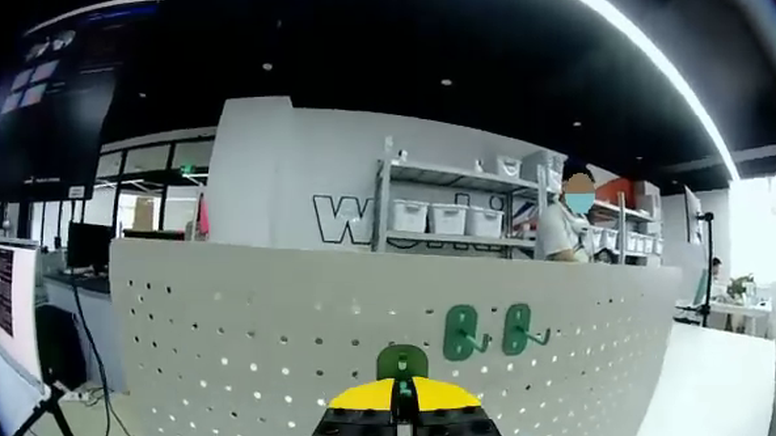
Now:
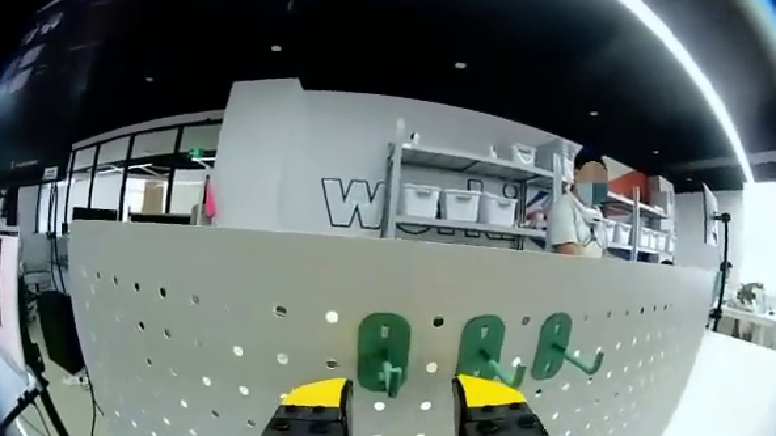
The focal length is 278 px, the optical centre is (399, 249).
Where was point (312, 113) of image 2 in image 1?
[302, 130]
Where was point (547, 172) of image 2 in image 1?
[531, 183]
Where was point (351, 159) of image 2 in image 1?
[341, 175]
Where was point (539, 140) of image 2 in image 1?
[523, 152]
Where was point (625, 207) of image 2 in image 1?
[611, 213]
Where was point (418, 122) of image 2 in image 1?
[406, 138]
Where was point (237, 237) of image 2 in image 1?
[288, 253]
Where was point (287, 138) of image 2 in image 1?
[279, 155]
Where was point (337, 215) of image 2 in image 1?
[328, 231]
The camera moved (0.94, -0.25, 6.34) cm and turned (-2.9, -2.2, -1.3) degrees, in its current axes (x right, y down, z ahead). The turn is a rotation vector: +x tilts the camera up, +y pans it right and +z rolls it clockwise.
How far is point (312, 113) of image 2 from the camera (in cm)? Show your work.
Same point in image 1: (302, 130)
Lens distortion: too large to triangulate
Estimated depth: about 246.7 cm
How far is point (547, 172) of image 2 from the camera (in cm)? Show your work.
Same point in image 1: (531, 183)
Lens distortion: too large to triangulate
Estimated depth: about 225.7 cm
